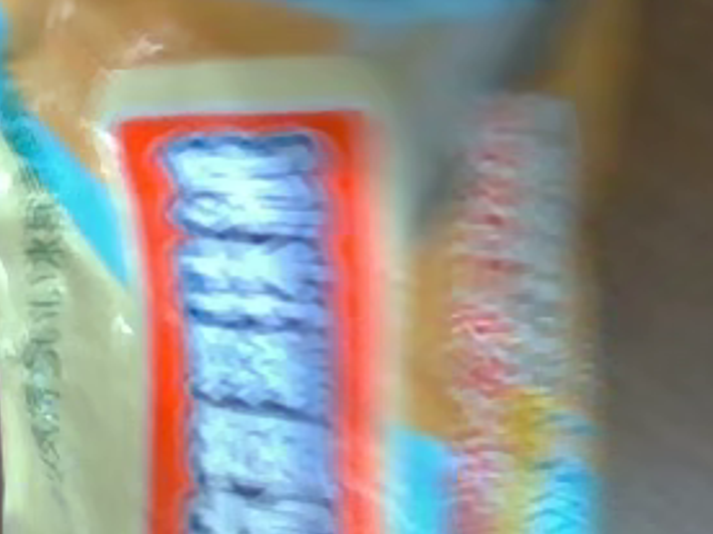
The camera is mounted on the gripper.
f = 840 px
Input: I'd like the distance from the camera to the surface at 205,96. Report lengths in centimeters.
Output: around 12.3 centimeters
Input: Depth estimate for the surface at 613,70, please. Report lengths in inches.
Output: around 6.2 inches
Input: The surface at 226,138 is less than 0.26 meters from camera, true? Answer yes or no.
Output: yes
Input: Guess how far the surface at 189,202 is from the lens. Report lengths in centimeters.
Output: around 12.8 centimeters
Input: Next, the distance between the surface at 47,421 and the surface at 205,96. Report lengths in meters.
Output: around 0.064 meters
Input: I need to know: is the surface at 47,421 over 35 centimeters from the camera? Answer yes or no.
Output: no
